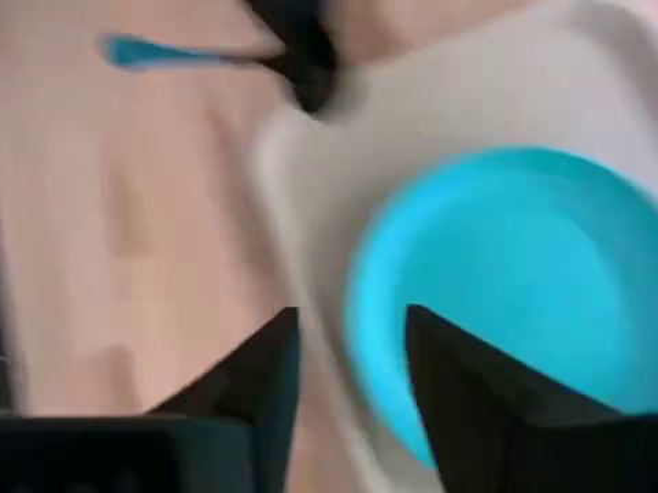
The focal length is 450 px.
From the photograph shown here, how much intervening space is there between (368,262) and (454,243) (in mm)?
73

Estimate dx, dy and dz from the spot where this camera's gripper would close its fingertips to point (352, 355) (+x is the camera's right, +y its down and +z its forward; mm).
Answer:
(12, 67, 240)

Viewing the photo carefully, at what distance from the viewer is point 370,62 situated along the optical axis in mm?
407

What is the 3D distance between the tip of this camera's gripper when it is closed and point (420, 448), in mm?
249

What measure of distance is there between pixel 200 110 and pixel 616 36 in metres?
0.376

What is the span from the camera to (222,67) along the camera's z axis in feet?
1.367

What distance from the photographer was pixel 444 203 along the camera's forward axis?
0.364m

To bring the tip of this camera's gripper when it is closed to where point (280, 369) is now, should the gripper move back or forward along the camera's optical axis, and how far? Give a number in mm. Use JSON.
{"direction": "back", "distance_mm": 37}

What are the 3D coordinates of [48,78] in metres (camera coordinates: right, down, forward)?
(-0.277, -0.166, 0.427)

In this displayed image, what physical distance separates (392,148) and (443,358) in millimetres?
326

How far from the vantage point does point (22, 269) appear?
0.384 metres

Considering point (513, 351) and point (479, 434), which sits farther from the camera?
point (513, 351)

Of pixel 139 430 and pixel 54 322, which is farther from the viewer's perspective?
pixel 54 322

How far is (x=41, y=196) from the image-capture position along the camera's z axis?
399 mm

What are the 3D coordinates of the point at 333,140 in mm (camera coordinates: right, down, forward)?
(4, -93, 391)

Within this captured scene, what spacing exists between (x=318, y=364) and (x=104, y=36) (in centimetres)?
38.1

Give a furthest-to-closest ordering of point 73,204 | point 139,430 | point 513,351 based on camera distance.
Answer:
point 73,204, point 513,351, point 139,430

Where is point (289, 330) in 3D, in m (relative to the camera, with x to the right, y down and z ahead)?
(-0.008, 0.017, 0.089)

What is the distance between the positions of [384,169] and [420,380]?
12.09 inches

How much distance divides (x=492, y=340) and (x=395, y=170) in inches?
6.23

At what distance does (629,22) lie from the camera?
0.386 m

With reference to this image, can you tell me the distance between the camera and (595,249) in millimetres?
354

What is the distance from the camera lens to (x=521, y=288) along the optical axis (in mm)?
351

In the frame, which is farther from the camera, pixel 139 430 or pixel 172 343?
pixel 172 343

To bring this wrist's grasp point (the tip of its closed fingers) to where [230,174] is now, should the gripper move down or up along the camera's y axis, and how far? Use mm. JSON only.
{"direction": "up", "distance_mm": 83}

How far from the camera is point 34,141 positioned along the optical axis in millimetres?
412

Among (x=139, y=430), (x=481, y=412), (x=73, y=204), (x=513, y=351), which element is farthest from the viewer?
(x=73, y=204)
